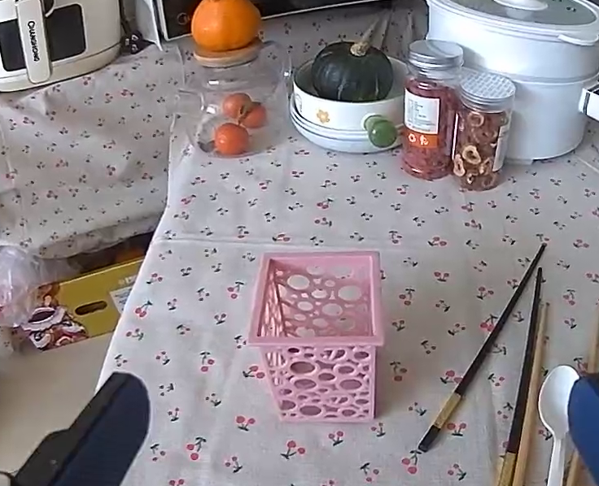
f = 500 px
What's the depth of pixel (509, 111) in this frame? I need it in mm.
469

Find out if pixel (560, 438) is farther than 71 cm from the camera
no

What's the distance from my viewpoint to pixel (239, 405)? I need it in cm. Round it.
36

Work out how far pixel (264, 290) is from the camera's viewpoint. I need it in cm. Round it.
31

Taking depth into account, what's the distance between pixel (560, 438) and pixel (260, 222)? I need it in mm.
343

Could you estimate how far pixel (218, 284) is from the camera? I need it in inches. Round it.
18

